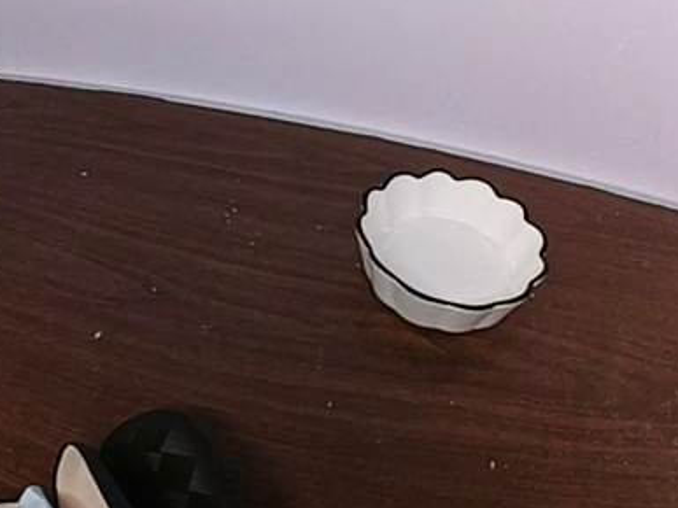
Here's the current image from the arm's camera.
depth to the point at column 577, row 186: 21.7 in
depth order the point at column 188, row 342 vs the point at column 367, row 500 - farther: the point at column 188, row 342
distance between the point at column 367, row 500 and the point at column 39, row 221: 13.0 in
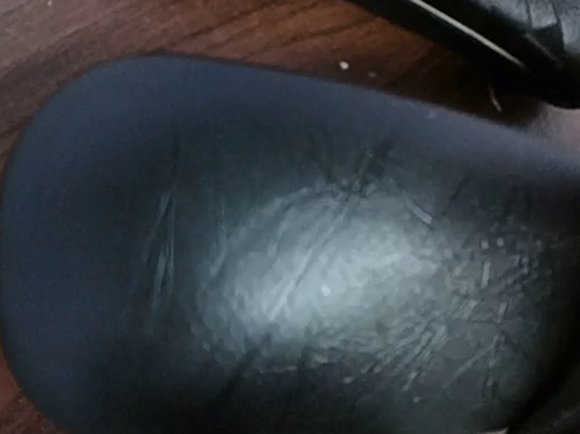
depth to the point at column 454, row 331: 3.0 in
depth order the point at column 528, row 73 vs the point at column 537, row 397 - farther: the point at column 528, row 73
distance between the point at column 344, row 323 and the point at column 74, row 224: 1.7 in
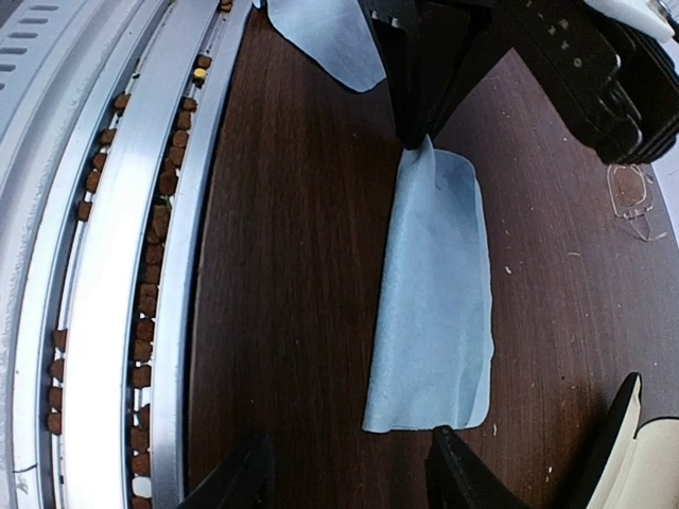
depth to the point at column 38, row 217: 3.6 in
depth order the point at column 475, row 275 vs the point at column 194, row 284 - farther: the point at column 475, row 275
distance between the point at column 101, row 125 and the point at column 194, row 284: 3.0 in
